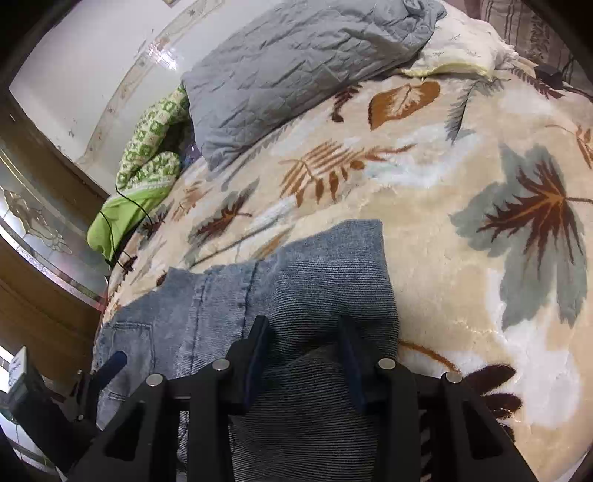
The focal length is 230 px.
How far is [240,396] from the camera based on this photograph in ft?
0.212

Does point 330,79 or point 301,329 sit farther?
point 330,79

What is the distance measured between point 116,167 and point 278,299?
1369 millimetres

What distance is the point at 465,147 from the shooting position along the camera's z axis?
0.134 meters

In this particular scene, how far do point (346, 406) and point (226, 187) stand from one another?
38.8 cm

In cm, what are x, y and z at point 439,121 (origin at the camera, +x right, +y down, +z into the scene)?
(15.8, -16.1, 18.8)

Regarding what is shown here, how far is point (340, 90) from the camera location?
1.130 ft

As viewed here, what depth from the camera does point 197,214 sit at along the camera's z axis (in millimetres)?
392

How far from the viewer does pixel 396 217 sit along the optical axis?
0.148 m

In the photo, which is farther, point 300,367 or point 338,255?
point 338,255

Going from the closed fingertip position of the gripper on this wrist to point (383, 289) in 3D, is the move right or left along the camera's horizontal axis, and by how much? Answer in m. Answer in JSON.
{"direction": "right", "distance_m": 0.041}

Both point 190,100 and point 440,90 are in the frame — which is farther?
point 190,100

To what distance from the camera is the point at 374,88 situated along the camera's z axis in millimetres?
301

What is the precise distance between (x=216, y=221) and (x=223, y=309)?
0.199m

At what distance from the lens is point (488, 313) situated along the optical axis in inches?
3.42

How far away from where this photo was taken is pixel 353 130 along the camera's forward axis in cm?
26.2

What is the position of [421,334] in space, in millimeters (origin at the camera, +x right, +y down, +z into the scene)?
(62, 38, 102)

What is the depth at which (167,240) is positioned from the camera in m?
0.409

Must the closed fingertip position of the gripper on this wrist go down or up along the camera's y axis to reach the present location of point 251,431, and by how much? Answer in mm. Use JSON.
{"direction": "down", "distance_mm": 51}

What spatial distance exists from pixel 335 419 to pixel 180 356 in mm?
148

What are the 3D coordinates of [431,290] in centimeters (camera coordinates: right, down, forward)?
(7.3, 1.6, 11.2)

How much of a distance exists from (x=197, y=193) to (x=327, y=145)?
34.0 cm

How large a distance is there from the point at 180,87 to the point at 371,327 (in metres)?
0.790

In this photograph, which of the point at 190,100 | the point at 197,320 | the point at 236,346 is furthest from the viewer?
the point at 190,100

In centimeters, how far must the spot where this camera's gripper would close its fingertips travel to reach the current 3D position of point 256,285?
4.5

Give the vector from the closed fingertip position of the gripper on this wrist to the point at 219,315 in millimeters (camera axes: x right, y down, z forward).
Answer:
(-63, 4, 32)

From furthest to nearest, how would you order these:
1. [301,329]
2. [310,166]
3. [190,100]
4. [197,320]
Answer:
[190,100] → [310,166] → [197,320] → [301,329]
